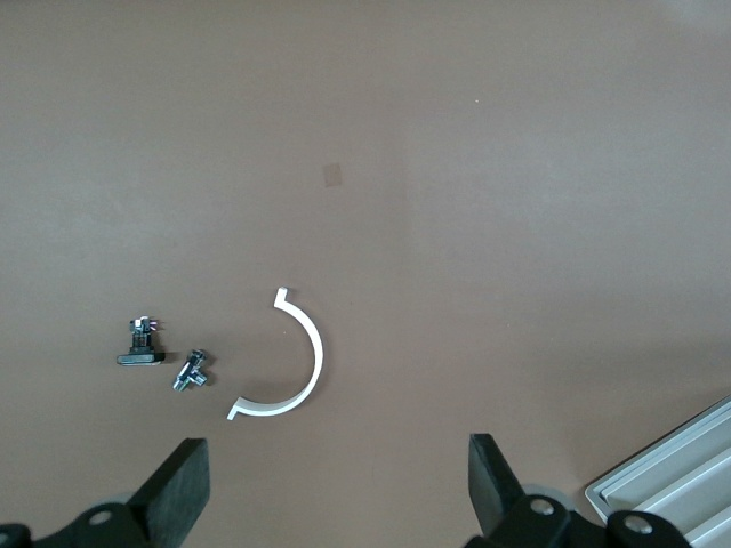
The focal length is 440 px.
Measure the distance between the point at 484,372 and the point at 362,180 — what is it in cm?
31.1

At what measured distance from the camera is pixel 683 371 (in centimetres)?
60.9

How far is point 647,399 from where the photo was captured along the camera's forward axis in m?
0.613

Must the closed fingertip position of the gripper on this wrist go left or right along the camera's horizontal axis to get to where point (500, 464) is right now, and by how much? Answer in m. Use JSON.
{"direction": "right", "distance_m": 0.048}

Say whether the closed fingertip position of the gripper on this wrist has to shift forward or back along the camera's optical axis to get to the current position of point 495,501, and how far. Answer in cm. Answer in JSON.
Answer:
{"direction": "back", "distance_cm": 4.7}

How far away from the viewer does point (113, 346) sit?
24.06 inches

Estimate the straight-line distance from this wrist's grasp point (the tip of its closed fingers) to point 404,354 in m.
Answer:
0.452

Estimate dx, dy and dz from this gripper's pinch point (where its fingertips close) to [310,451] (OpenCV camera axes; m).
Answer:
(-0.073, 0.181, 0.457)

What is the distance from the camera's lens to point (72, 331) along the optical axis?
24.01 inches

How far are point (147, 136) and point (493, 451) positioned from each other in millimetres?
613

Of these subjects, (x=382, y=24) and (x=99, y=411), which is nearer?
(x=382, y=24)

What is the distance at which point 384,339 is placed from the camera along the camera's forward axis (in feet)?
1.996

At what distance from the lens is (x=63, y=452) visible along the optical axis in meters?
0.623

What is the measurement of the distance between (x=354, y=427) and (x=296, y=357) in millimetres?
128

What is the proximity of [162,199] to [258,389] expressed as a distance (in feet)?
0.955

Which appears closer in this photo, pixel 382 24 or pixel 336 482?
pixel 382 24

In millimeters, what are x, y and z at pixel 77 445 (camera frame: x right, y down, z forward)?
(-414, 237, 622)

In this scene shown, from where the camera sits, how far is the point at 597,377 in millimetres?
611

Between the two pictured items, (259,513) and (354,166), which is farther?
(259,513)

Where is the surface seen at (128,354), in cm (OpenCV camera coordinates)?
(-32.4, 10.2, 59.2)

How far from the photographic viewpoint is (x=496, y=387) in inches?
24.14

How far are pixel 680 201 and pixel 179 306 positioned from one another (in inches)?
27.33

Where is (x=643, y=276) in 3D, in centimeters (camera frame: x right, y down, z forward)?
(37.5, -0.3, 60.0)

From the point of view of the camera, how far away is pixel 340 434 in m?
0.619

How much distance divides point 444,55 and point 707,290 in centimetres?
47.8
